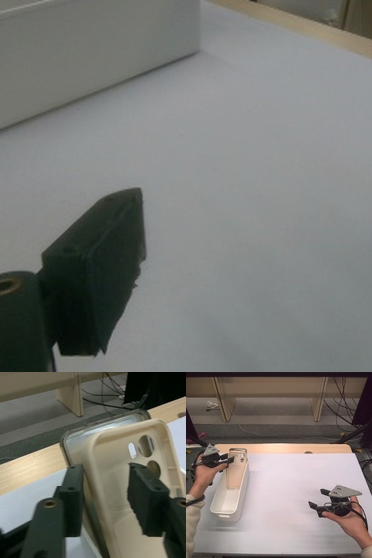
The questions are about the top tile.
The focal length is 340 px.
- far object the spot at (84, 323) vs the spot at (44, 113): spot at (44, 113)
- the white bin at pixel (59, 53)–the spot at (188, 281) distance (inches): 9.4
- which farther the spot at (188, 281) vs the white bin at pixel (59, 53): white bin at pixel (59, 53)
